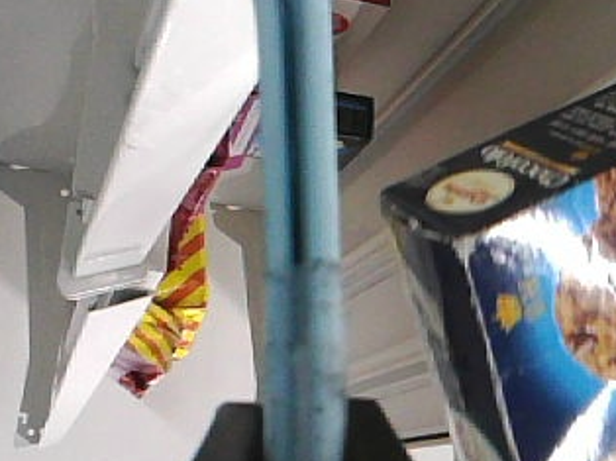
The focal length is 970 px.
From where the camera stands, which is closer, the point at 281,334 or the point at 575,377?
the point at 281,334

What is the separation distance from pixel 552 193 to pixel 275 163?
0.150 meters

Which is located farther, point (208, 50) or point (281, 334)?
point (208, 50)

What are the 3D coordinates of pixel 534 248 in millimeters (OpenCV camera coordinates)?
(56, 4, 238)

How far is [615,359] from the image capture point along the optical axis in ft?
0.861

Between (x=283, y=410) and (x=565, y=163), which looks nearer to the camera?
(x=283, y=410)

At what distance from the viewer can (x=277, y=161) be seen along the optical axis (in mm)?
102

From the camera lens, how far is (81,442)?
1.306 meters

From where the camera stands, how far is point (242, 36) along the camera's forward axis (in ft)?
0.718

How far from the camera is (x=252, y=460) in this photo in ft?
0.328

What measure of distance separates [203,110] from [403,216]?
58 mm

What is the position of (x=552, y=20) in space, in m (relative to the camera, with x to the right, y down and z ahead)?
(0.177, -0.152, 0.703)

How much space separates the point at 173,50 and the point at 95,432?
3.859 feet

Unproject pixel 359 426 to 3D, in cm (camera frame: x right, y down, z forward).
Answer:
(0.6, 2.2, 10.9)

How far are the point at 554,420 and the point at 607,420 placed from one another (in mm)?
17

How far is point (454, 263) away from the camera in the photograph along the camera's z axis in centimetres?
23.0

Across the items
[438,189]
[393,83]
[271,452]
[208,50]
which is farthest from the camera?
[393,83]

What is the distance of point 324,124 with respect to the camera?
103 millimetres

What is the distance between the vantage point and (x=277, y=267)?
106 mm

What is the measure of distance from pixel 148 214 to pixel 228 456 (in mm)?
245

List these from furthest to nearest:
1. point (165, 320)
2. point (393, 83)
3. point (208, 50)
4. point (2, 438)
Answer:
point (2, 438) → point (393, 83) → point (165, 320) → point (208, 50)

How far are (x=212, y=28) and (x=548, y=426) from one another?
0.445 feet

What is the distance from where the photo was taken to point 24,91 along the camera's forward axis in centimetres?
103.0
